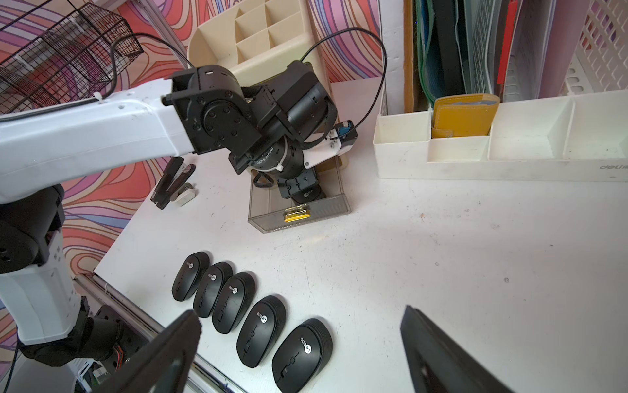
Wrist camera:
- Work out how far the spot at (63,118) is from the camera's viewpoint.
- About 0.195m from the camera.
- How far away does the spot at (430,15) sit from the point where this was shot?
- It's 0.262m away.
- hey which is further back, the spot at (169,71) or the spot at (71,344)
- The spot at (169,71) is further away.
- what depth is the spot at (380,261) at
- The spot at (380,261) sits about 0.359m away.
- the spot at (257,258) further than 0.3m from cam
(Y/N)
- Y
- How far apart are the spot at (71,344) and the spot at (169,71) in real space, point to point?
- Best guess: 0.769m.
